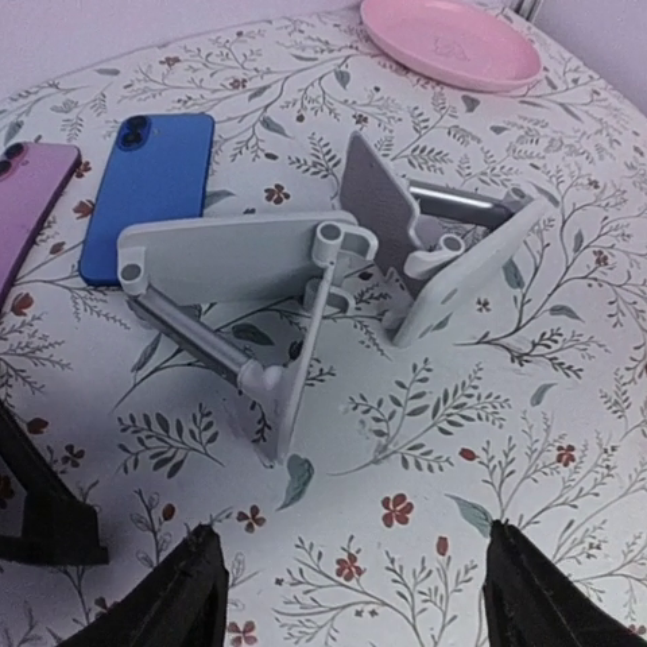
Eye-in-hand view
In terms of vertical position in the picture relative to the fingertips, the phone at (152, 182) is further up.
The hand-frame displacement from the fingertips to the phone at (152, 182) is 5.1 inches to the left, 2.0 inches up and 8.4 inches forward.
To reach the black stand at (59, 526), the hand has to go left.
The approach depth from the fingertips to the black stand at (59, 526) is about 0.8 inches.
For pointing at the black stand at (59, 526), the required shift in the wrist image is down.
